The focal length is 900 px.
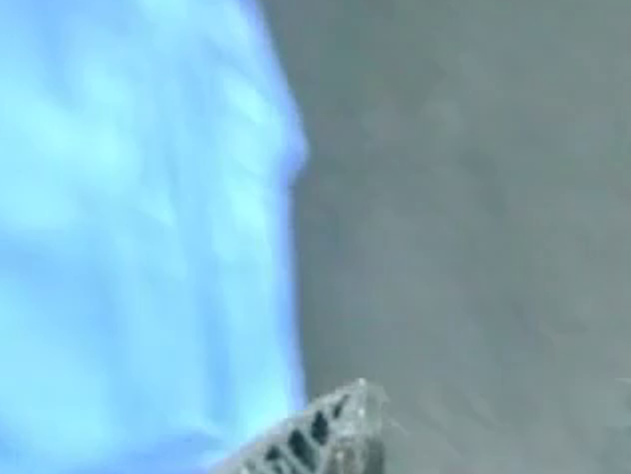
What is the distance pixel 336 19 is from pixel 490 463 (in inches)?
4.91

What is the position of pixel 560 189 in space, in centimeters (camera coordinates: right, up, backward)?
(6.6, 1.3, -23.8)

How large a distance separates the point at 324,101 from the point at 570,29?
72mm

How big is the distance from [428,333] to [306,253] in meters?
0.037

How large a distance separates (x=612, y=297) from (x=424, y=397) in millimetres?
57

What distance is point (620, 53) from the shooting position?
0.811 ft

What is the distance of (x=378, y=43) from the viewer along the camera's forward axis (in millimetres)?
247

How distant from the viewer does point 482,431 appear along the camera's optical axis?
0.222 metres

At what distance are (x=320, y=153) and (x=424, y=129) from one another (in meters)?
0.029

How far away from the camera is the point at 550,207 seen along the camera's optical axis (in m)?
0.236

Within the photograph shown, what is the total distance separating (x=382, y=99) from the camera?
0.799 feet

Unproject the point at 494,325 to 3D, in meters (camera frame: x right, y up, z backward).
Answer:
(0.046, -0.023, -0.229)

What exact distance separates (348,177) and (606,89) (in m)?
0.076

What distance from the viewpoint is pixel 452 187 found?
0.238 meters

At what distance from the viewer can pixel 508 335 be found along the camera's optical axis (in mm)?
228

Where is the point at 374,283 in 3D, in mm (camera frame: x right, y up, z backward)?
(15, -12, -231)

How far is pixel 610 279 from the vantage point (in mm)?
231

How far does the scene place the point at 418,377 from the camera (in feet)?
0.740
